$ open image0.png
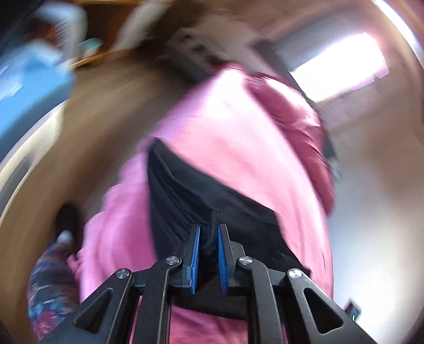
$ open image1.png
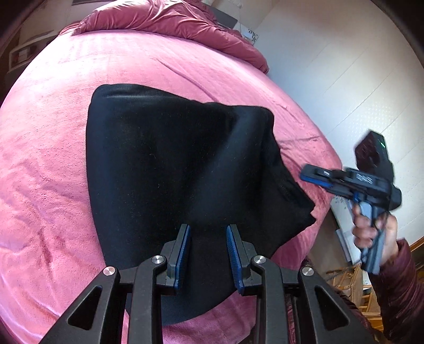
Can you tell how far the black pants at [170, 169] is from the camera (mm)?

Its depth is about 145 mm.

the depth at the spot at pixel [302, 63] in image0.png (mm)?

The camera is 1193 mm from the spot at pixel [302, 63] in image0.png.

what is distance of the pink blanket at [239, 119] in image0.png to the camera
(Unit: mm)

Close to 523 mm.

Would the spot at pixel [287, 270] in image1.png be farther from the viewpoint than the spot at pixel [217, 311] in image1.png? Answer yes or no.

No.

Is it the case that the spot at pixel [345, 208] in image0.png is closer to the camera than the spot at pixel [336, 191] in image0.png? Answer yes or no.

Yes.

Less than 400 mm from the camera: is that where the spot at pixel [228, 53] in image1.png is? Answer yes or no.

No.

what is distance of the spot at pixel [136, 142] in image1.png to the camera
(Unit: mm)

Estimated at 133 mm.

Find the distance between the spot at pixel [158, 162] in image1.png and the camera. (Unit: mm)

About 141 mm.

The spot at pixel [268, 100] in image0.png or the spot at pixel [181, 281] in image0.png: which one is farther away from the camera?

The spot at pixel [268, 100] in image0.png lies farther out.

